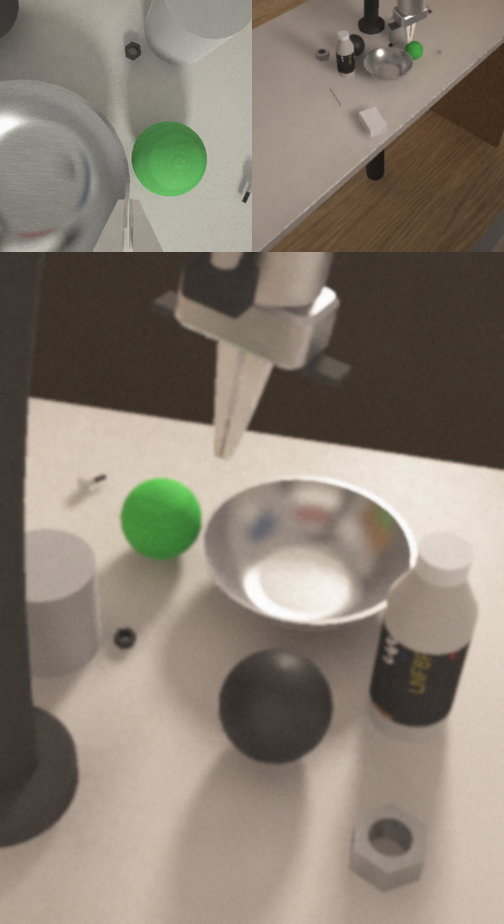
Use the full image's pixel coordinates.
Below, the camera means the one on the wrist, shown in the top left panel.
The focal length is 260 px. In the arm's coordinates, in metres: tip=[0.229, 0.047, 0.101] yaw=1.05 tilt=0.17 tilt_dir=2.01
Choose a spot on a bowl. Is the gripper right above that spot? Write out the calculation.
Bowl: at (38, 169)
Going straight down, the gripper lands at: (121, 186)
Offset right in the image ≈ -0.065 m
Offset up in the image ≈ 0.009 m
Image right, in the arm's axes = (cos(yaw), sin(yaw)) = (cos(1.05), sin(1.05)) = (0.498, 0.867)
Image up, in the arm's axes = (-sin(yaw), cos(yaw)) = (-0.867, 0.498)
Move = offset right · image right + offset up · image up = -0.065 · (0.498, 0.867) + 0.009 · (-0.867, 0.498) = (-0.040, -0.052) m
New position = tip + move = (0.229, 0.047) + (-0.040, -0.052) = (0.189, -0.005) m
Distance to move = √((-0.040)² + (-0.052)²) = 0.066 m
Lined up (within 0.02 m)? 0.066 ≥ 0.02, so no
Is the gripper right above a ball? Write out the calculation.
Ball: at (169, 158)
Going straight down, the gripper lands at: (121, 186)
Offset right in the image ≈ 0.030 m
Offset up in the image ≈ 0.023 m
Image right, in the arm's axes = (cos(yaw), sin(yaw)) = (cos(1.05), sin(1.05)) = (0.498, 0.867)
Image up, in the arm's axes = (-sin(yaw), cos(yaw)) = (-0.867, 0.498)
Move = offset right · image right + offset up · image up = 0.030 · (0.498, 0.867) + 0.023 · (-0.867, 0.498) = (-0.005, 0.037) m
New position = tip + move = (0.229, 0.047) + (-0.005, 0.037) = (0.224, 0.084) m
Distance to move = √((-0.005)² + 0.037²) = 0.037 m
Lined up (within 0.02 m)? 0.037 ≥ 0.02, so no
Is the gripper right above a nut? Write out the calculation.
Nut: at (136, 47)
Going straight down, the gripper lands at: (121, 186)
Offset right in the image ≈ 0.014 m
Offset up in the image ≈ 0.112 m
Image right, in the arm's axes = (cos(yaw), sin(yaw)) = (cos(1.05), sin(1.05)) = (0.498, 0.867)
Image up, in the arm's axes = (-sin(yaw), cos(yaw)) = (-0.867, 0.498)
Move = offset right · image right + offset up · image up = 0.014 · (0.498, 0.867) + 0.112 · (-0.867, 0.498) = (-0.090, 0.068) m
New position = tip + move = (0.229, 0.047) + (-0.090, 0.068) = (0.139, 0.115) m
Distance to move = √((-0.090)² + 0.068²) = 0.113 m
Lined up (within 0.02 m)? 0.113 ≥ 0.02, so no
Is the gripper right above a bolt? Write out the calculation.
Bolt: at (249, 188)
Going straight down, the gripper lands at: (121, 186)
Offset right in the image ≈ 0.115 m
Offset up in the image ≈ -0.010 m
Image right, in the arm's axes = (cos(yaw), sin(yaw)) = (cos(1.05), sin(1.05)) = (0.498, 0.867)
Image up, in the arm's axes = (-sin(yaw), cos(yaw)) = (-0.867, 0.498)
Move = offset right · image right + offset up · image up = 0.115 · (0.498, 0.867) + (-0.010) · (-0.867, 0.498) = (0.066, 0.095) m
New position = tip + move = (0.229, 0.047) + (0.066, 0.095) = (0.295, 0.142) m
Distance to move = √(0.066² + 0.095²) = 0.116 m
Lined up (within 0.02 m)? 0.116 ≥ 0.02, so no
